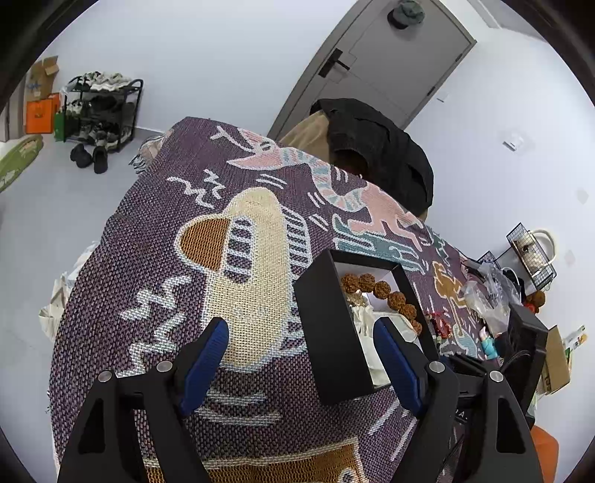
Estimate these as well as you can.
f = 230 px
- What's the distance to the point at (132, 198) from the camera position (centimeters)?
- 16.6 centimetres
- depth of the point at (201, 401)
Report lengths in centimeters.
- 7.1 centimetres
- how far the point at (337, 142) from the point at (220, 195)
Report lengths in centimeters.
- 39.0 centimetres
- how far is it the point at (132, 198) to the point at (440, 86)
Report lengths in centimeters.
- 199.2 centimetres
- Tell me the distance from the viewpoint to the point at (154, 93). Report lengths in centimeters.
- 100.8 centimetres
